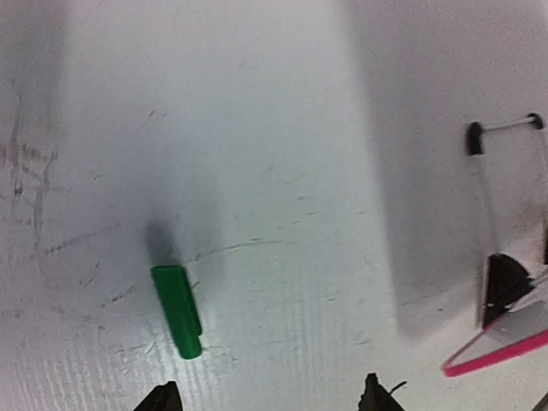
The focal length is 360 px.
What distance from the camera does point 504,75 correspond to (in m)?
0.271

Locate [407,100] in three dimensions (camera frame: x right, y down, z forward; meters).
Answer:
(0.081, -0.064, 0.206)

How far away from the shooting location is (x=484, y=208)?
0.823 ft

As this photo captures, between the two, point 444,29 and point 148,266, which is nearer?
point 148,266

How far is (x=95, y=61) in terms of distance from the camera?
5.00 inches

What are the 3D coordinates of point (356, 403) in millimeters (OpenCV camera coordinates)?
(51, 121, 196)

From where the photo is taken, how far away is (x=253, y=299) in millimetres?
163

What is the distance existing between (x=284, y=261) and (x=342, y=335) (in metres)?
0.058

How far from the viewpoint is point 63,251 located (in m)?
0.125

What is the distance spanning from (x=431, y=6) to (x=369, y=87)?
10.4cm

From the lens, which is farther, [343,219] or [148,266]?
[343,219]

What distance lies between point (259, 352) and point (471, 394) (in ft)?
0.771

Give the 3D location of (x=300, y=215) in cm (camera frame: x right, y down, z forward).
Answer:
(1.3, 0.5, 17.3)

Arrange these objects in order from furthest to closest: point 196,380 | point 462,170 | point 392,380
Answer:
1. point 462,170
2. point 392,380
3. point 196,380

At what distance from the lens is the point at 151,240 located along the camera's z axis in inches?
5.56

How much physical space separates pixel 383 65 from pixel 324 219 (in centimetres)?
10.0

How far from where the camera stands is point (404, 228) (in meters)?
0.207

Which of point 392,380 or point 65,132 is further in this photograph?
point 392,380

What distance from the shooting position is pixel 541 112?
31.2 cm

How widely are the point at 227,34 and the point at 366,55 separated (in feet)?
0.273

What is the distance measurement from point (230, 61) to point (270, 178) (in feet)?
0.186

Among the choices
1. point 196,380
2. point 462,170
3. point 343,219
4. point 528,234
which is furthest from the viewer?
point 528,234

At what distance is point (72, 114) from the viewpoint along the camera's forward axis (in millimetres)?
124
